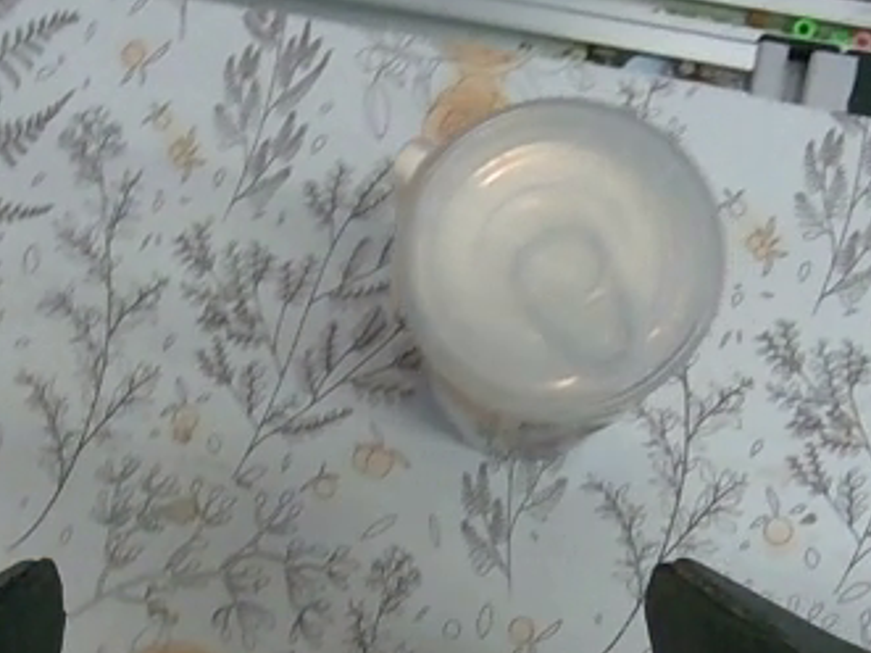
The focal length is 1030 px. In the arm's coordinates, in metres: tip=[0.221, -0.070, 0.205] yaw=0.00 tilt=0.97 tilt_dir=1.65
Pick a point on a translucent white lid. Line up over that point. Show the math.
Translucent white lid: pixel (559, 267)
Going straight down, the gripper lands at: (434, 572)
Gap right in the image ≈ 0.033 m
Gap up in the image ≈ 0.062 m
Image right, in the arm's axes = (cos(yaw), sin(yaw)) = (cos(0.00), sin(0.00)) = (1.000, 0.000)
Image up, in the arm's axes = (-sin(yaw), cos(yaw)) = (0.000, 1.000)
Move = gap right × image right + gap up × image up = 0.033 × (1.000, 0.000) + 0.062 × (0.000, 1.000) = (0.033, 0.062) m
New position = tip + move = (0.221, -0.070) + (0.033, 0.062) = (0.254, -0.008) m
Length of the move = √(0.033² + 0.062²) = 0.070 m
Lined up before moving (within 0.02 m)? 0.070 ≥ 0.02, so no
